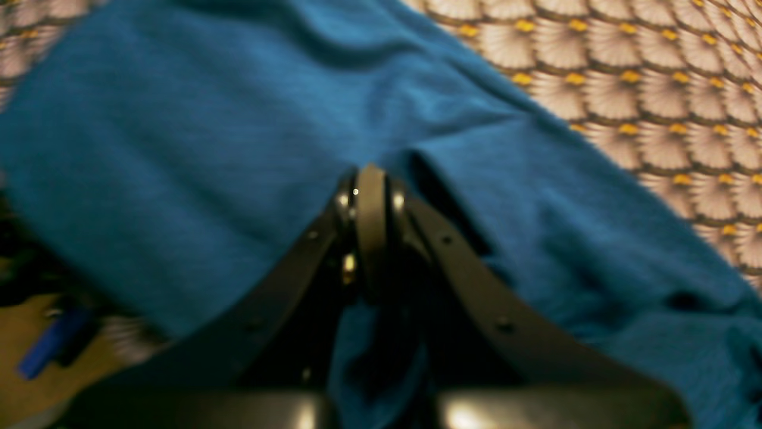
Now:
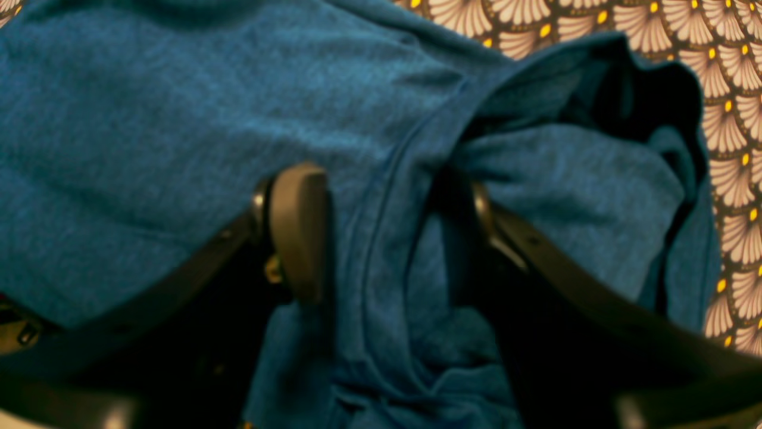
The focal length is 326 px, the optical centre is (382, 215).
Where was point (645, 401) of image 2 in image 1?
on the gripper
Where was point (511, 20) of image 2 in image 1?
[602, 112]
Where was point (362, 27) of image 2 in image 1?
[476, 90]
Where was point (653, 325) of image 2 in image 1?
on the gripper
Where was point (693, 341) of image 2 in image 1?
on the gripper
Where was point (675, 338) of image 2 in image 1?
on the gripper
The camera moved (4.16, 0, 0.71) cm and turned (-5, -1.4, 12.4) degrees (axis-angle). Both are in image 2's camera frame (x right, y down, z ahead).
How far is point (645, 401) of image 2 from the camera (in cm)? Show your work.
Match in image 1: it moves with the camera, so can't triangulate
Estimated depth ≈ 4.0 cm
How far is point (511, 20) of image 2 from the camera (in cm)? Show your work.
Match in image 1: (602, 112)
Lens distortion: small
Without the rotation = (602, 112) rotated by (5, 1.4, -12.4) degrees = (591, 29)
Disparity in x = 591 - 511 = 80 px
Pixels from centre = 591 - 382 = 209 px
Depth = (focal length × move right - pixels from centre × move ahead) / disparity = (326 × 4.16 - 209 × 0.71) / 80 = (1356.16 - 148.39) / 80 = 1207.77 / 80 = 15.1 cm
